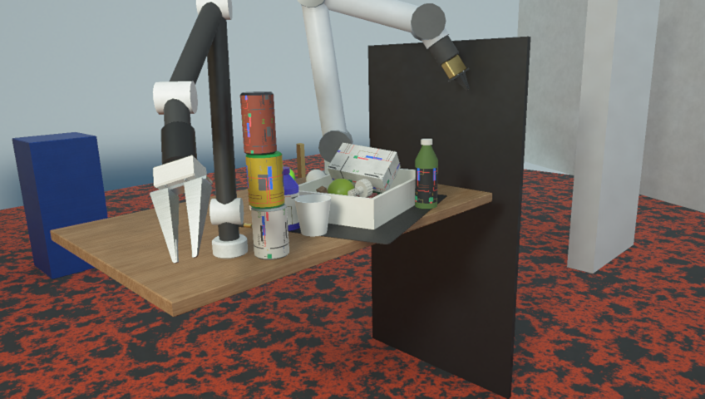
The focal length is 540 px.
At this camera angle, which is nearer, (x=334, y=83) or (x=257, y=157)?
(x=257, y=157)

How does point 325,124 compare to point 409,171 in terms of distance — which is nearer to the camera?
point 409,171

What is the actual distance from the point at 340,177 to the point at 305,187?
0.104 metres

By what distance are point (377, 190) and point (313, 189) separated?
0.592 ft

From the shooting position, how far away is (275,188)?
108.8cm

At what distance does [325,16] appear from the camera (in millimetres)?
1685

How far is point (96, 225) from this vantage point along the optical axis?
1399 millimetres

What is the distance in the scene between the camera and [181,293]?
3.168ft

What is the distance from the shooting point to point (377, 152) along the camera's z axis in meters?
1.486

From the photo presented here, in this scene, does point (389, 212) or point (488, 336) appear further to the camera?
point (488, 336)

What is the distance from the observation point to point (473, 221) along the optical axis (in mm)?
1899

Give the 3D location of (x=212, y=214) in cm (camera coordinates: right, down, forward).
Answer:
(-29.0, 3.2, 111.3)

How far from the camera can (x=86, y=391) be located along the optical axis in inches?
80.68

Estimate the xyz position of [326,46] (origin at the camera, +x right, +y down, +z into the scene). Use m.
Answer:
(-0.083, -0.484, 1.699)

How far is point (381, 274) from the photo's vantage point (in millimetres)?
2278

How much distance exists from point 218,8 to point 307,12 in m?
0.665

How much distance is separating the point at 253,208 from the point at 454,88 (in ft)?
3.315
